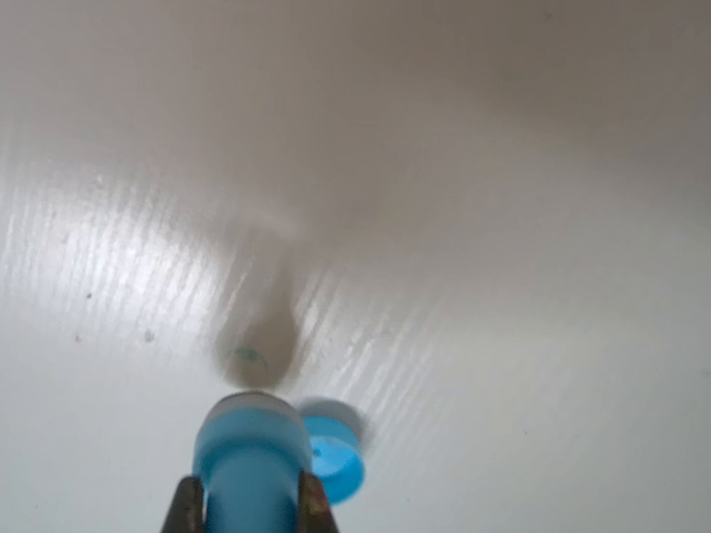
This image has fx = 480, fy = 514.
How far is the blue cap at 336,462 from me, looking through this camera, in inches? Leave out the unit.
5.2
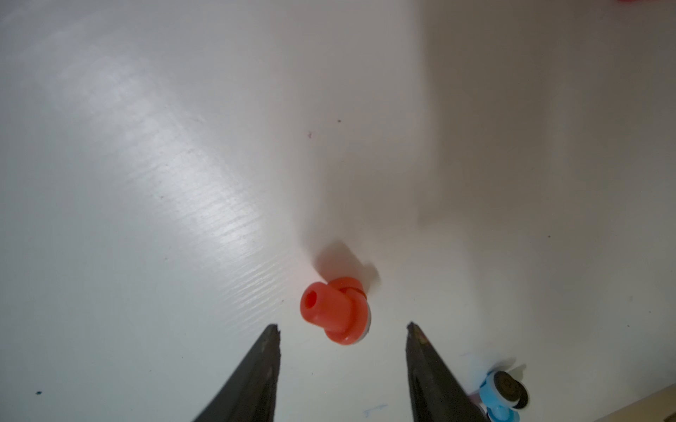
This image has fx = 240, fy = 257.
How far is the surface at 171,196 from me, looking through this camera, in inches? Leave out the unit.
3.8
